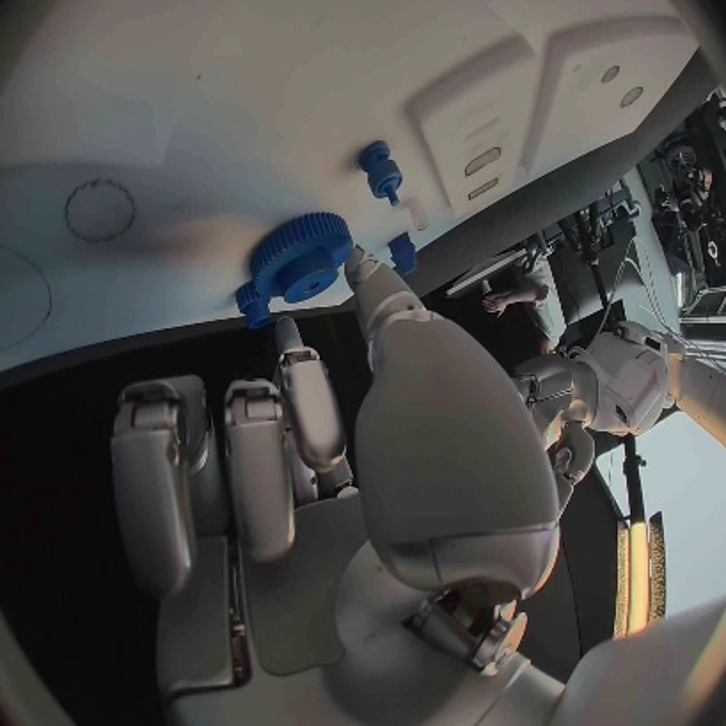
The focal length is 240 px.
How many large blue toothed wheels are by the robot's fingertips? One
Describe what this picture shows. A robotic hand reaches toward a large blue gear at the edge of a pale tabletop, with smaller blue parts nearby and a cluttered workspace in the background.
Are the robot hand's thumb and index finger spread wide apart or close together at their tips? Close together
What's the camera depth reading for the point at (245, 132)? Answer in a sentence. It's 5.5 cm away.
